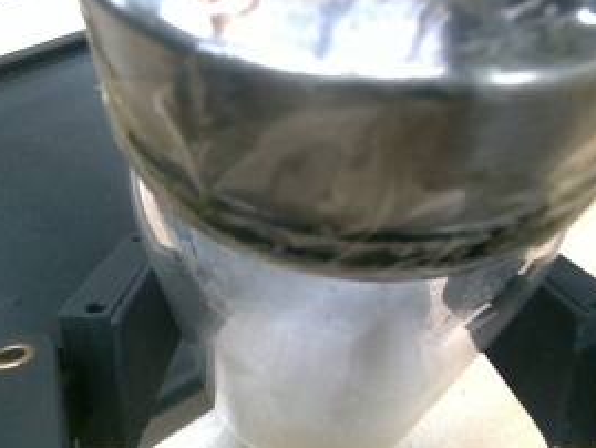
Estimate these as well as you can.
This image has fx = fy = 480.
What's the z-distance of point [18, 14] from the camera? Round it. 32 cm.
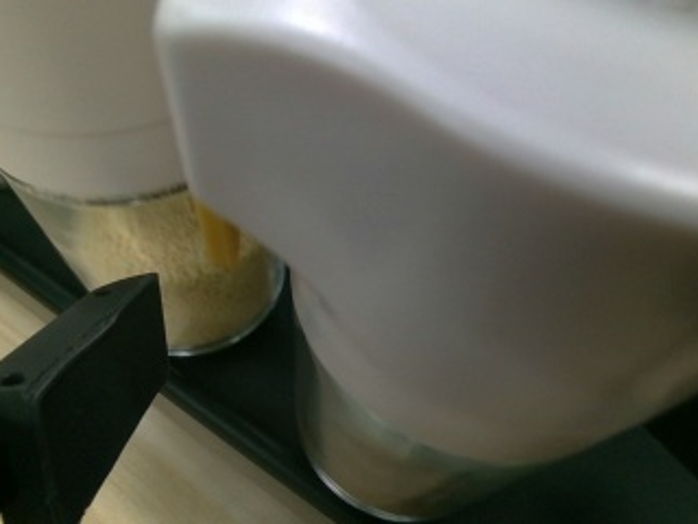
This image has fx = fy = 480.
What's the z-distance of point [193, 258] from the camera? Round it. 11 cm.
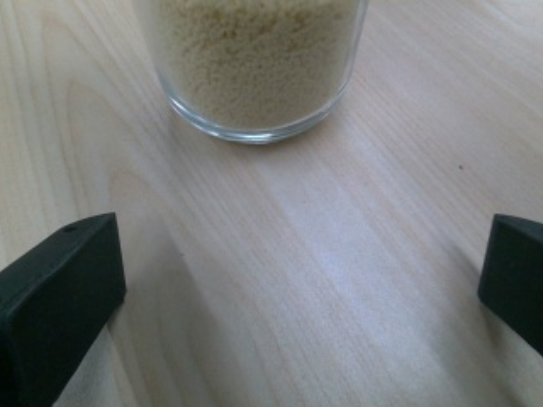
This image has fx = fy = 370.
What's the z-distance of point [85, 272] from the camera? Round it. 7 cm.
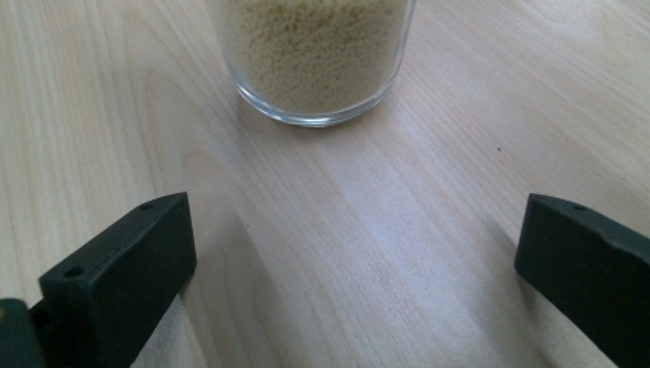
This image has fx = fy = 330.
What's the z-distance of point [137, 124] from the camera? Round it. 14 cm.
